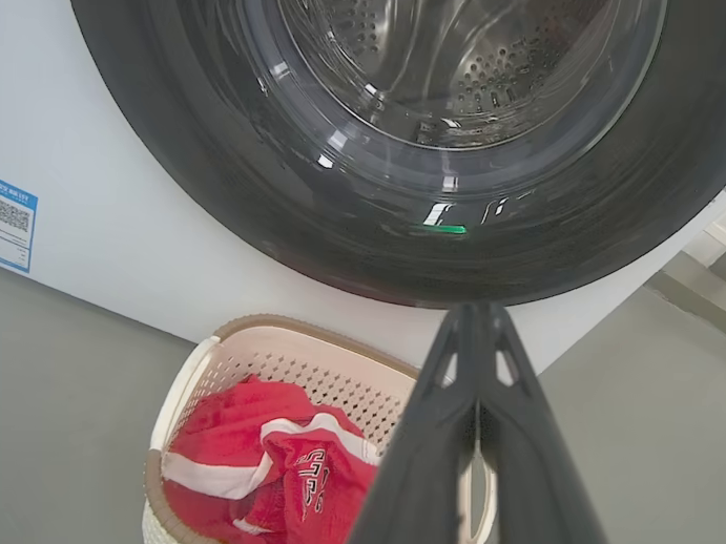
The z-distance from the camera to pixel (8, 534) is 44.6 centimeters.
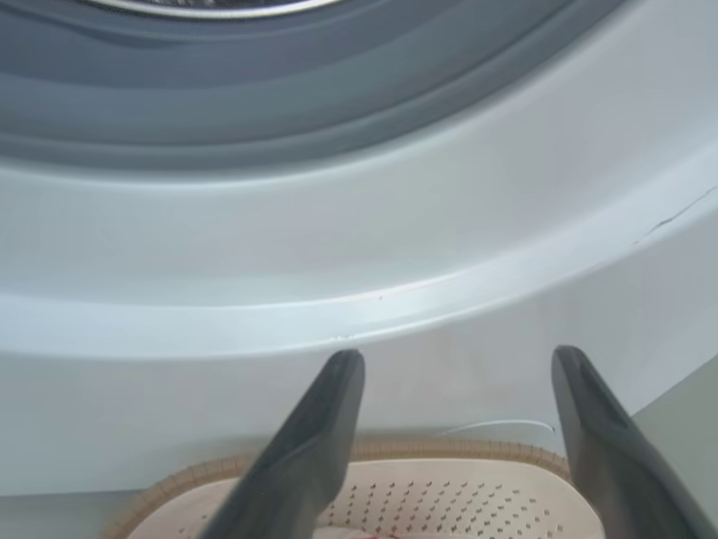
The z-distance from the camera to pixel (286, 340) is 22.4 centimeters.
